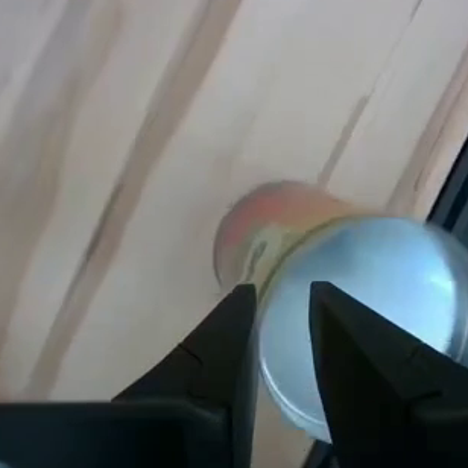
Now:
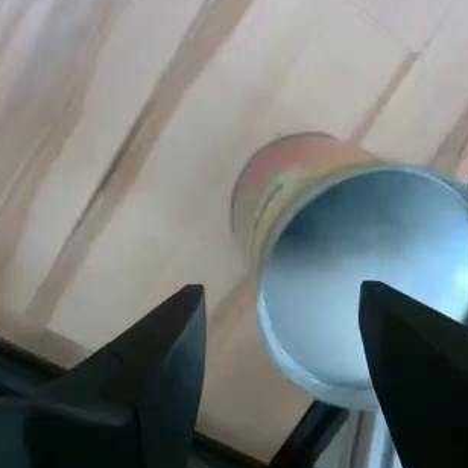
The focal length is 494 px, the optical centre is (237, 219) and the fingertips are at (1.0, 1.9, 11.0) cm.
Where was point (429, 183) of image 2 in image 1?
[398, 230]
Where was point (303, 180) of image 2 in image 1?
[286, 239]
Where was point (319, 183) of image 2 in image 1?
[301, 241]
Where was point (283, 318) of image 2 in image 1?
[284, 374]
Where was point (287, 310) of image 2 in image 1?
[287, 366]
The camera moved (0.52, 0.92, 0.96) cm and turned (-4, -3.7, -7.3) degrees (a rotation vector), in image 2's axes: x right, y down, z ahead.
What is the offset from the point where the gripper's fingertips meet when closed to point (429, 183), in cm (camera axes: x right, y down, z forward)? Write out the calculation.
Match in image 1: (398, 230)
Lens distortion: small
With the camera's turn undone = (398, 230) rotated by (4, 3.7, 7.3) degrees = (433, 218)
Disparity in y = 218 - 183 = 35 px
Pixels from centre = 218 - 219 = -1 px
Depth = (focal length · move down - pixels from centre · move ahead) / disparity = (494 · 0.92 - (-1) · 0.96) / 35 = (454.48 - (-0.96)) / 35 = 455.44 / 35 = 13.0 cm
Right of the camera = (x - centre x) · depth / focal length = (429 - 237) · 13.0 / 494 = 5.1 cm
Down from the camera = (y - centre y) · depth / focal length = (183 - 219) · 13.0 / 494 = -0.9 cm
Offset = (right, down, depth) - fingertips = (5.1, -0.9, 13.0) - (1.0, 1.9, 11.0) = (4.1, -2.8, 2.0) cm
Is that point where the fingertips would close? no
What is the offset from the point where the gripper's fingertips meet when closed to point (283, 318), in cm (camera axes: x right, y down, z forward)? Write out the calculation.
Match in image 1: (284, 374)
Lens distortion: small
With the camera's turn undone = (284, 374) rotated by (4, 3.7, 7.3) degrees = (297, 345)
Disparity in y = 345 - 318 = 27 px
Pixels from centre = 345 - 219 = 126 px
Depth = (focal length · move down - pixels from centre · move ahead) / disparity = (494 · 0.92 - 126 · 0.96) / 27 = (454.48 - 120.96) / 27 = 333.52 / 27 = 12.4 cm
Right of the camera = (x - centre x) · depth / focal length = (283 - 237) · 12.4 / 494 = 1.2 cm
Down from the camera = (y - centre y) · depth / focal length = (318 - 219) · 12.4 / 494 = 2.5 cm
Offset = (right, down, depth) - fingertips = (1.2, 2.5, 12.4) - (1.0, 1.9, 11.0) = (0.2, 0.6, 1.4) cm
Is that point where the fingertips would close? maybe
